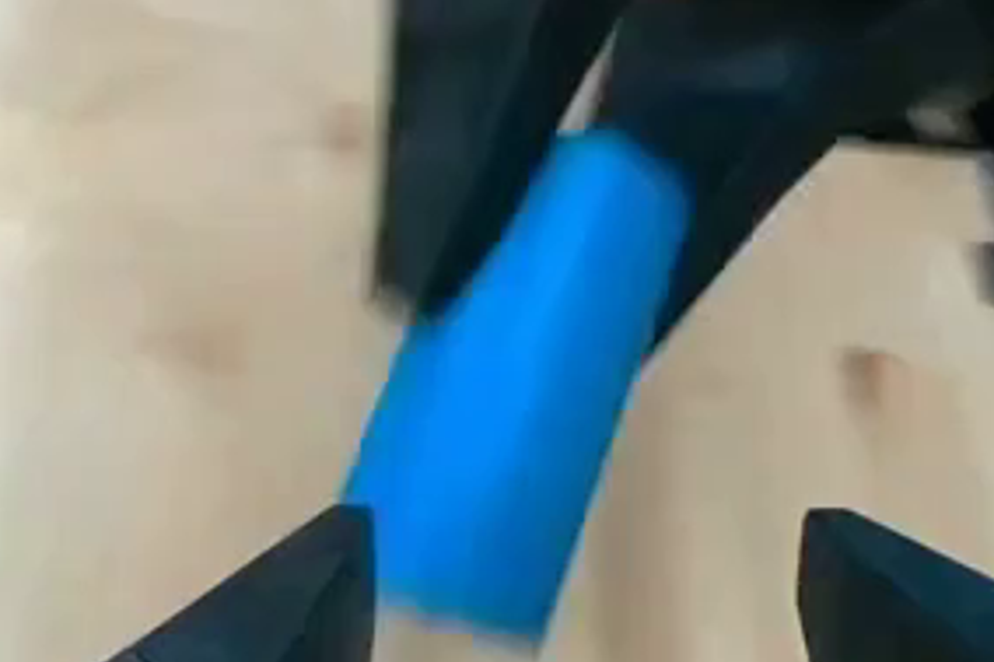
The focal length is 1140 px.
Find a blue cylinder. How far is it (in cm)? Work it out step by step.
Pixel: (491, 425)
Edge pixels: (425, 614), (600, 134)
Size in pixels = √((600 - 425)² + (614 - 134)²) = 511 px
Physical size ≈ 6.1 cm
Distance from the camera = focal length · physical size / size in pixels = 1140 · 6.1 / 511 = 13.6 cm
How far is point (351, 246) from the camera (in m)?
0.301
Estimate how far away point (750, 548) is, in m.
0.304
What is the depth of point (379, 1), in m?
0.350
